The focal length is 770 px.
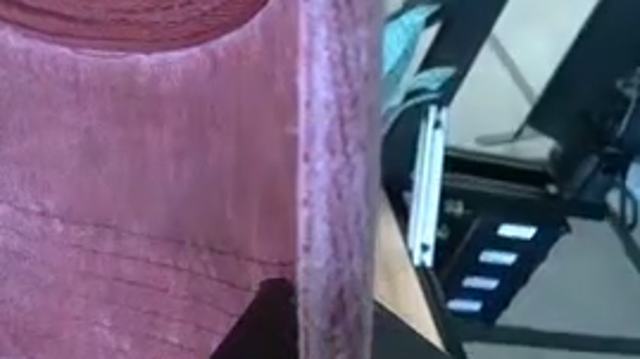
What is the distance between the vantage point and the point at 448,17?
74.5cm

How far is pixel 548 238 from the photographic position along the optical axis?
0.900m

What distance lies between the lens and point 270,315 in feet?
0.308

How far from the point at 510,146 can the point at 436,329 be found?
333mm

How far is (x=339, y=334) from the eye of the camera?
7.5 centimetres

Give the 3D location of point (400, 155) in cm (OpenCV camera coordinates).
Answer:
(8.1, -2.4, 79.5)

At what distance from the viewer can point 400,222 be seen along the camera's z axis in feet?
2.589

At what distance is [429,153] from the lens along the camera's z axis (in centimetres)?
76.8

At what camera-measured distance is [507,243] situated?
899mm

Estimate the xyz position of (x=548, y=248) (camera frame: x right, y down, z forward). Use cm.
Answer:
(26.3, 8.1, 91.0)

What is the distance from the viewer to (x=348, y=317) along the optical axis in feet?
0.242
